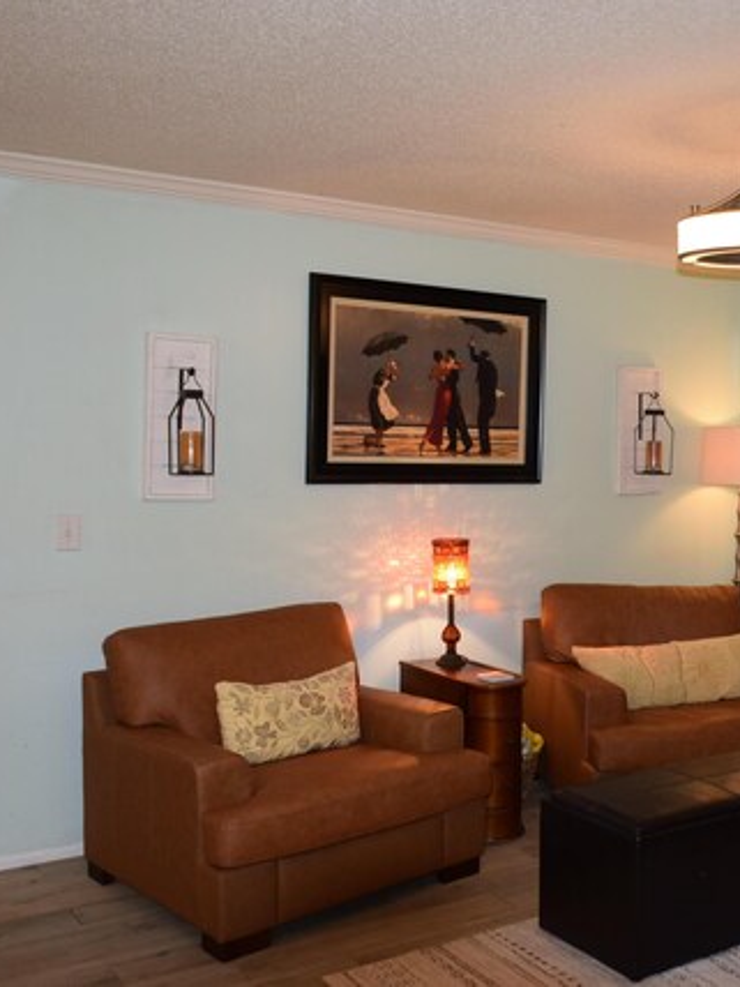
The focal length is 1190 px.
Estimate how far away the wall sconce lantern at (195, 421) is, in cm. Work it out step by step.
Edges: (192, 366), (191, 477)
Real size ≈ 39.6 cm
Apparent size = sqrt((192 - 191)^2 + (477 - 366)^2) = 111 px
Distance = focal length * real size / apparent size = 1190 * 39.6 / 111 = 424.5 cm
